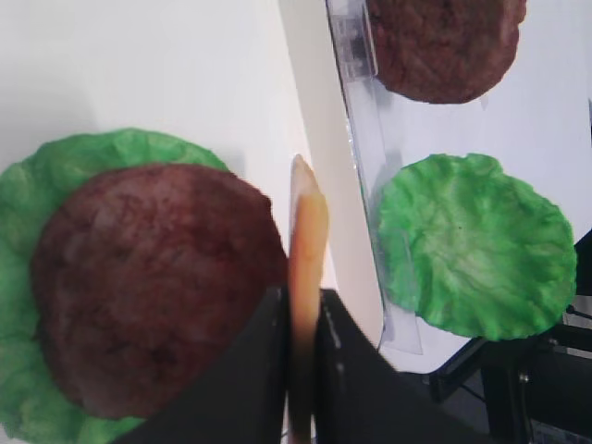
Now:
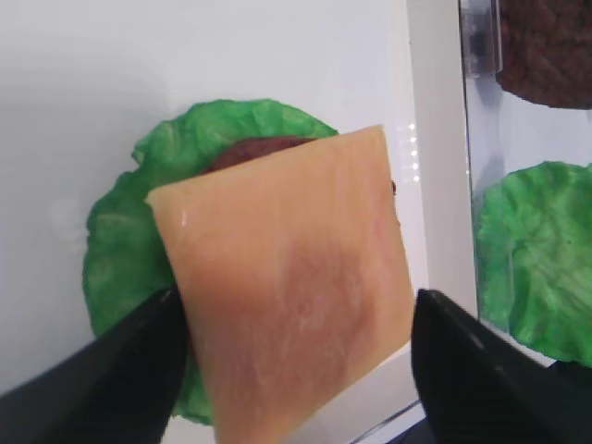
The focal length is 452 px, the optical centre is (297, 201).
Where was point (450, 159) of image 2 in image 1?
[339, 162]
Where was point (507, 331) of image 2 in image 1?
[419, 315]
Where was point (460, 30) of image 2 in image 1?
[331, 37]
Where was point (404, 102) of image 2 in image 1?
[290, 111]
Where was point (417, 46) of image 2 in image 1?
[296, 57]
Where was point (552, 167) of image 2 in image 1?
[437, 160]
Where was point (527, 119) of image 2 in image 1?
[420, 113]
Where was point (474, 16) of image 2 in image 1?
[353, 20]
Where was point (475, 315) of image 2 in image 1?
[381, 307]
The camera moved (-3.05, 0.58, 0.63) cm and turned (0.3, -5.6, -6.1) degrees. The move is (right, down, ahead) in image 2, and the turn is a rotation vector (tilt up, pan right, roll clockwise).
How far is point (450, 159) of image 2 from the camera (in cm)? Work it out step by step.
Same point in image 1: (339, 162)
Lens distortion: small
Without the rotation = (339, 162) rotated by (-0.3, 5.6, 6.1) degrees = (388, 171)
Disparity in x = 388 − 450 = -62 px
Pixels from centre = 388 − 297 = 91 px
Depth = (focal length × move right − pixels from centre × move ahead) ÷ disparity = (452 × (-3.05) − 91 × 0.63) ÷ (-62) = (-1378.6 − 57.33) ÷ (-62) = -1435.93 ÷ (-62) = 23.2 cm
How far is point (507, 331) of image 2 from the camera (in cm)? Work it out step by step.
Same point in image 1: (419, 315)
Lens distortion: small
Without the rotation = (419, 315) rotated by (-0.3, 5.6, 6.1) degrees = (454, 336)
Disparity in x = 454 − 507 = -53 px
Pixels from centre = 454 − 297 = 157 px
Depth = (focal length × move right − pixels from centre × move ahead) ÷ disparity = (452 × (-3.05) − 157 × 0.63) ÷ (-53) = (-1378.6 − 98.91) ÷ (-53) = -1477.51 ÷ (-53) = 27.9 cm
